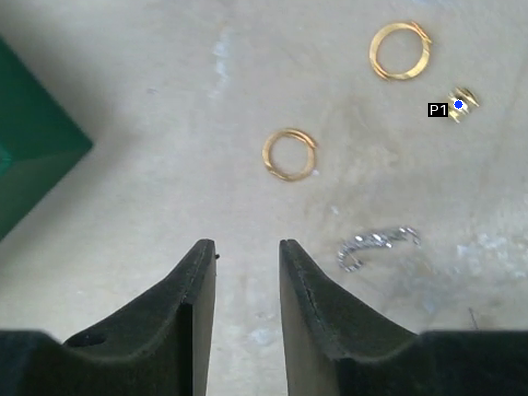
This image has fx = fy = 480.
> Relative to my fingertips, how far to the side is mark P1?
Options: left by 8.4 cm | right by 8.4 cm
right by 8.4 cm
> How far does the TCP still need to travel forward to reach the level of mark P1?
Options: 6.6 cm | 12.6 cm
6.6 cm
